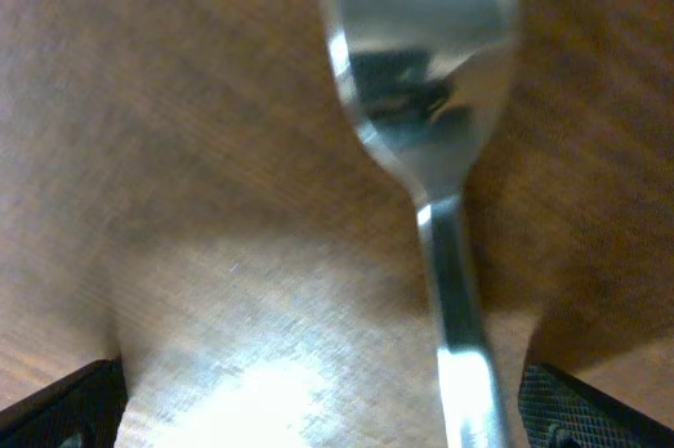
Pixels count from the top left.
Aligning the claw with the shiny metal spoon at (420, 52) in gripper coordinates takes 1.9 cm to the right and 6.9 cm up.
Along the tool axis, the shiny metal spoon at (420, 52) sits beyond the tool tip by 1.2 cm.
